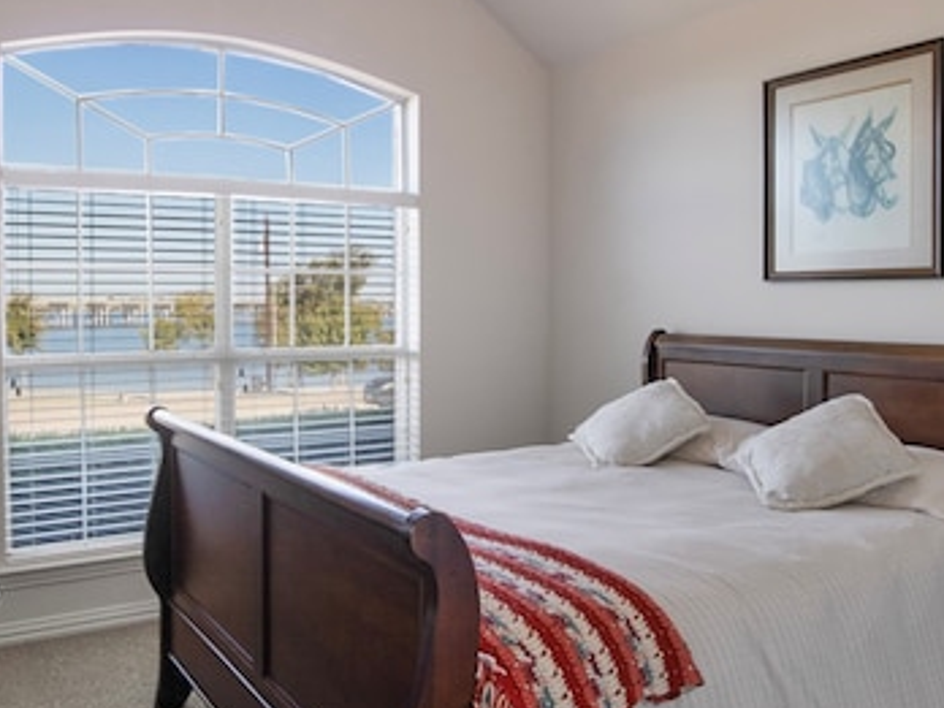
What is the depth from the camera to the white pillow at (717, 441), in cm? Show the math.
Edges: (668, 459), (767, 426)
True size across the view ≈ 39.4 cm
Apparent size = √((767 − 668)² + (459 − 426)²) = 104 px
Focal length ≈ 910 px
Depth = focal length × true size / apparent size = 910 × 39.4 / 104 = 344.8 cm
